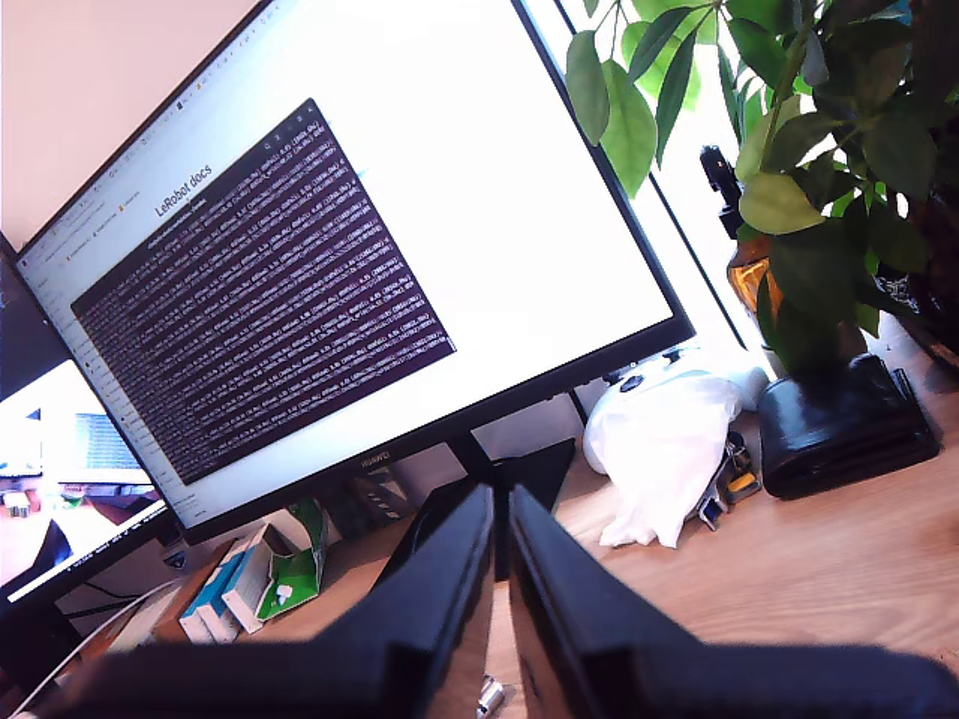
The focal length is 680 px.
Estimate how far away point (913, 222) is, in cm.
37.3
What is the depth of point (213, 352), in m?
0.594
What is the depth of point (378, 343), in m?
0.518
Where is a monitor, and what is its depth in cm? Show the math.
Position in the image: (361, 246)
Edge pixels: (225, 40), (428, 446)
Size in the image = √((428 − 225)² + (446 − 40)²) = 454 px
True size ≈ 32.7 cm
Distance = focal length × true size / size in the image = 680 × 32.7 / 454 = 49.0 cm
